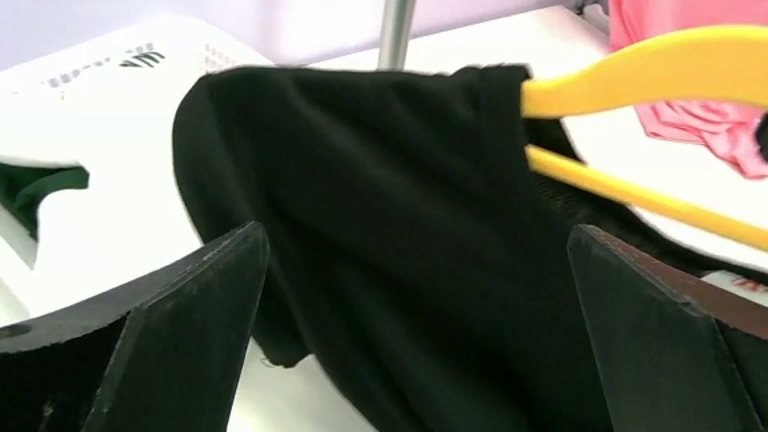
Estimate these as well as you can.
Input: At what distance from the camera does the t-shirt at (419, 275) appear? No need to be exact.
Output: Somewhere near 21 cm.
